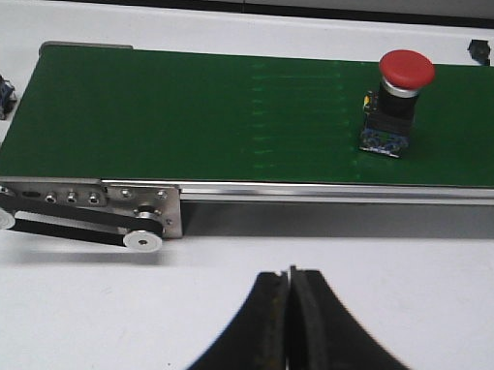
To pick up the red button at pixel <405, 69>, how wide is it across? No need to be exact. 39 millimeters
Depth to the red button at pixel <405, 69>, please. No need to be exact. 335 millimeters
